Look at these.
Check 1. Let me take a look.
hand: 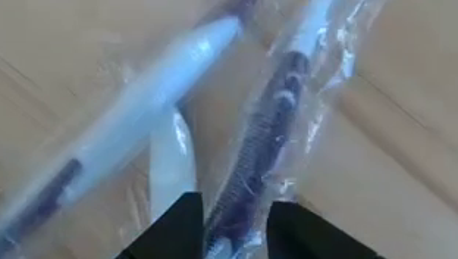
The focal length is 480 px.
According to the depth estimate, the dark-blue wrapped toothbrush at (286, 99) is 5.1 in from the camera.
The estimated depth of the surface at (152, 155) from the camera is 4.9 in.
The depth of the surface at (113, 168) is 5.0 in.
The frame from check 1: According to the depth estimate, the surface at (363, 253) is 3.1 in from the camera.
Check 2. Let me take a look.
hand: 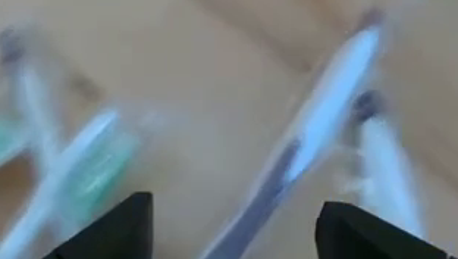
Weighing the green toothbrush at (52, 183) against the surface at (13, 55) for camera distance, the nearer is the green toothbrush at (52, 183).
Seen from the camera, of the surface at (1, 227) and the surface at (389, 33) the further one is the surface at (389, 33).
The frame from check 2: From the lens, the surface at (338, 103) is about 6.5 in away.
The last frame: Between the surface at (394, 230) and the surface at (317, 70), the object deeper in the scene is the surface at (317, 70).
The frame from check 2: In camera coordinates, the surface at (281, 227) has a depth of 5.9 in.
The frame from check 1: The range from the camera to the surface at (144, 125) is 4.9 in.
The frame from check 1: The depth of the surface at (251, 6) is 5.1 in.
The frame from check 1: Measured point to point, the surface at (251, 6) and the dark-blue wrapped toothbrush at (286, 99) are 1.0 in apart.
